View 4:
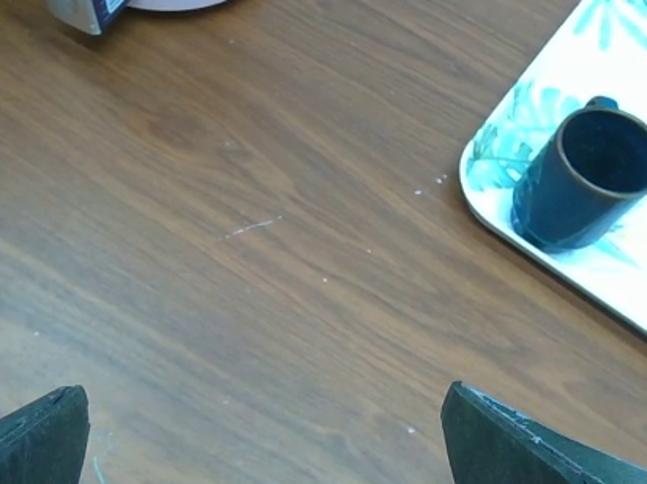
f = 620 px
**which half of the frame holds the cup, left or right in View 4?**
right

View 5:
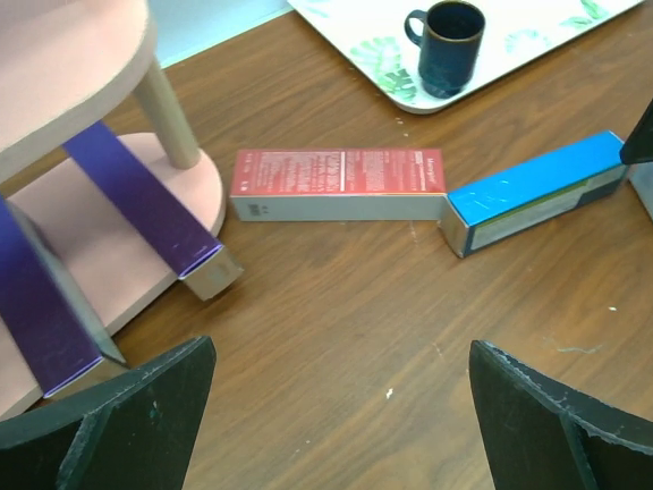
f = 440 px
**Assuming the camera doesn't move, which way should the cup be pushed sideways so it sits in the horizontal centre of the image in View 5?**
left

